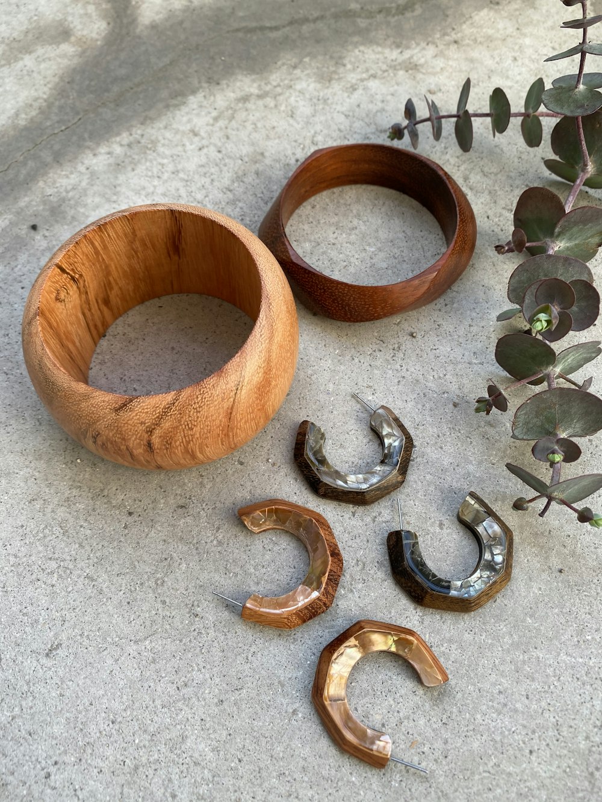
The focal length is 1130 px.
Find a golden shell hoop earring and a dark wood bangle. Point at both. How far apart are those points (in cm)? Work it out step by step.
Golden shell hoop earring: at (339, 677), depth ≈ 34.4 cm
Dark wood bangle: at (380, 175), depth ≈ 44.5 cm
Difference in the image plane ≈ 17.5 cm
Depth difference = 44.5 - 34.4 = 10.1 cm
Distance = √(difference in the image plane² + depth difference²) = √(17.5² + 10.1²) = 20.2 cm
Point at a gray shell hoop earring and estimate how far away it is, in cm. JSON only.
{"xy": [453, 588], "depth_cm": 35.7}
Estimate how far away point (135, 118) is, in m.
0.470
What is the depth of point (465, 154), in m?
0.457
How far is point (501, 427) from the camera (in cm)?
39.3
